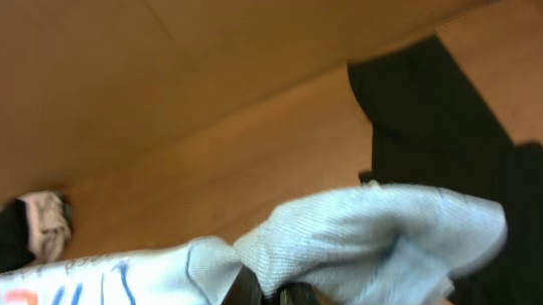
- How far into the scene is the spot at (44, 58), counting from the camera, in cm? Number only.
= 55.7
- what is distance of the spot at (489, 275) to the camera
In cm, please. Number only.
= 45.9
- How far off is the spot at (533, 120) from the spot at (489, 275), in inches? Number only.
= 11.3
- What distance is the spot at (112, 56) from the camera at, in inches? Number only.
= 23.2
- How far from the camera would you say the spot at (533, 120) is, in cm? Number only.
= 55.8
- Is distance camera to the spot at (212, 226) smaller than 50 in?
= yes
